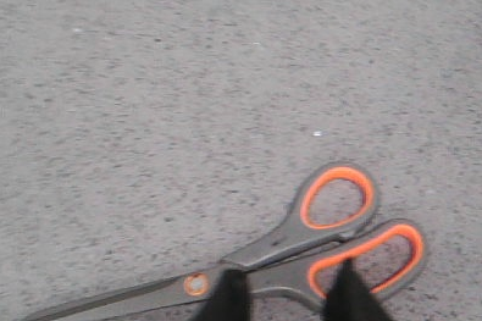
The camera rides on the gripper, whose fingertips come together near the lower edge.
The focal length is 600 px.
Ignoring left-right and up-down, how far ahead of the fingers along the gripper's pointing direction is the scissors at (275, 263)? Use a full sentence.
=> The axial distance from the jaws to the scissors at (275, 263) is 16.7 centimeters.
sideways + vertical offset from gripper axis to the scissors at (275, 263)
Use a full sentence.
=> The gripper should go 0.6 centimeters to the left and 9.3 centimeters down.
